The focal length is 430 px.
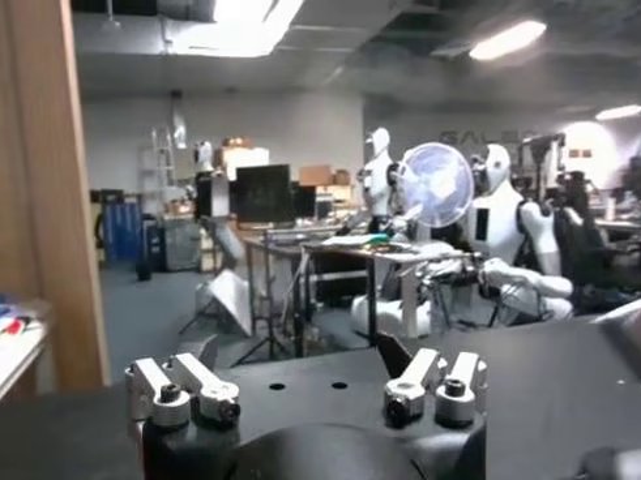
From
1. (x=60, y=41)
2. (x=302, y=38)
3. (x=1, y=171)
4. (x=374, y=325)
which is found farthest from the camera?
(x=302, y=38)

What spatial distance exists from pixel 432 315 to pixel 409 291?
1711mm

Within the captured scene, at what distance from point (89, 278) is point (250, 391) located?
59.7cm

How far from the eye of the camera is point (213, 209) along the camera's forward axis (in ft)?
10.050

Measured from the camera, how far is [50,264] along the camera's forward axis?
1150 millimetres

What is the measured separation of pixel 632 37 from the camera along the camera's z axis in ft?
21.506

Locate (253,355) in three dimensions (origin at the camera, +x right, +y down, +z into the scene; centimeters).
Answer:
(-44.5, 76.5, 281.5)

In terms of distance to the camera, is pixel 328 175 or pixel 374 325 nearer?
pixel 374 325

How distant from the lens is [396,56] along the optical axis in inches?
286.49

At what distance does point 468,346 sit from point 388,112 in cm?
706.3

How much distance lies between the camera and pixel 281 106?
290.03 inches

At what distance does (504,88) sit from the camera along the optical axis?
7.341 meters

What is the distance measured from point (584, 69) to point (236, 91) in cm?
568.0

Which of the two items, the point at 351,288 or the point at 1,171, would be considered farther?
the point at 351,288

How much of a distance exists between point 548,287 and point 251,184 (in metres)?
1.520

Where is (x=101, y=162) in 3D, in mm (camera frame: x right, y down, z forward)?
(-3706, -1311, 6933)

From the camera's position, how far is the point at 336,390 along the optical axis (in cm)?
61.7

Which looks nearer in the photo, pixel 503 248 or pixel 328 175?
pixel 503 248

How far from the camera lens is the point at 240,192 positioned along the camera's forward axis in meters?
2.388

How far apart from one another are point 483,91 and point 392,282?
5.359 metres

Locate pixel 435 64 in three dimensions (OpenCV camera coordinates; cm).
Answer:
(189.0, -291.1, 729.7)

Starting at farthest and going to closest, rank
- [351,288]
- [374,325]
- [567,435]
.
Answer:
[351,288] > [374,325] > [567,435]

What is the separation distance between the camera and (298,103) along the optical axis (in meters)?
7.399
